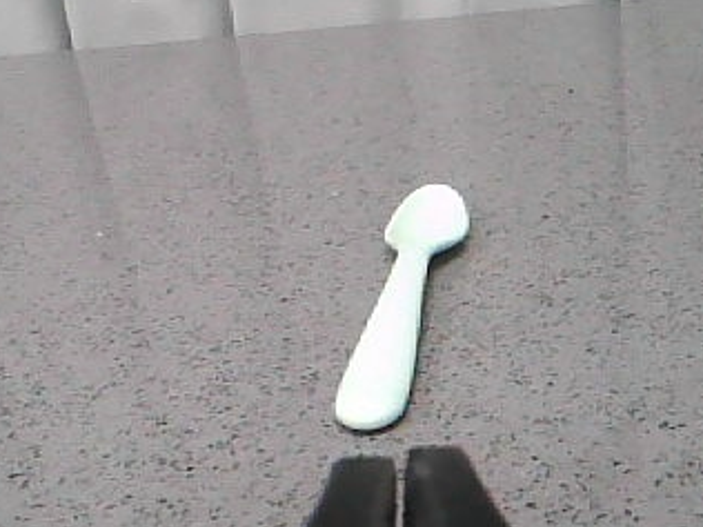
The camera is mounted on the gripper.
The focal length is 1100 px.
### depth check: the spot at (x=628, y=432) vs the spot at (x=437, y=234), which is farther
the spot at (x=437, y=234)

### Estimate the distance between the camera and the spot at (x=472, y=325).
approximately 37.8 cm

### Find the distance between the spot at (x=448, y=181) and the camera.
approximately 50.0 cm

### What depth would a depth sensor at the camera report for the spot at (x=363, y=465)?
approximately 11.5 cm

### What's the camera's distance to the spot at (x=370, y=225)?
approximately 46.5 cm

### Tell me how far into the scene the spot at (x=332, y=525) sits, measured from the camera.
approximately 10.0 cm

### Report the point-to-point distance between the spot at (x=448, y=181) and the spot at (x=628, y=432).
approximately 20.9 cm

